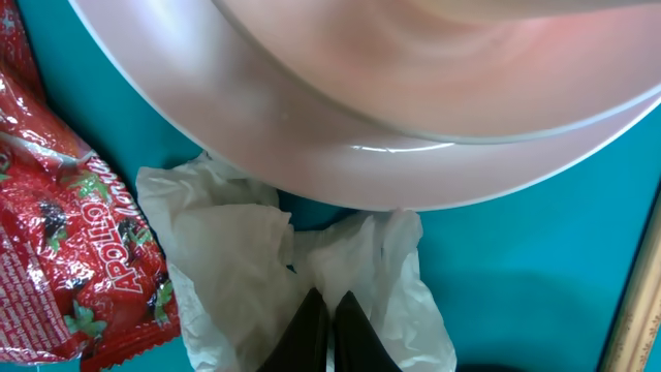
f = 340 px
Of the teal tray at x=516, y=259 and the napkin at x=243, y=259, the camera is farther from the teal tray.
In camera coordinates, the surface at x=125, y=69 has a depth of 0.085m.
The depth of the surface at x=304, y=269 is 0.108m.
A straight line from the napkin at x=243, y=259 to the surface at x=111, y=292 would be 0.048m long.
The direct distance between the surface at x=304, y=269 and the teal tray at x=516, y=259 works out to 0.081m.
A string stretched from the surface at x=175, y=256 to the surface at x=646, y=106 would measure 0.139m.
